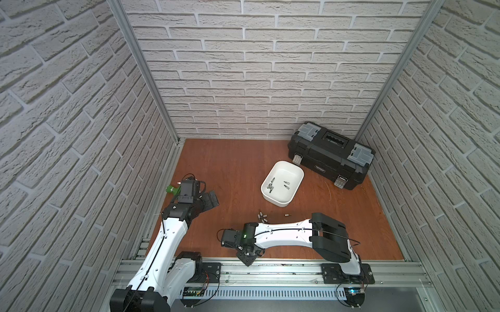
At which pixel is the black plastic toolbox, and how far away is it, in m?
(313, 146), 0.961 m
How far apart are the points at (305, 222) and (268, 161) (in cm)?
63.4
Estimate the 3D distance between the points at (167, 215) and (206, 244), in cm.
35.9
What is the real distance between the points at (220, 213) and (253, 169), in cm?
31.5
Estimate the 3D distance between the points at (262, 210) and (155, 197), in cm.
58.2
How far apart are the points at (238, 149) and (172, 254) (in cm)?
76.9
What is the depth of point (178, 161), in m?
1.11
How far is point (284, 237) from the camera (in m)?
0.51
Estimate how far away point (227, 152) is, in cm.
114.9
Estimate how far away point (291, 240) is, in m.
0.50
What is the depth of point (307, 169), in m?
1.08
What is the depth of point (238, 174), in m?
1.06
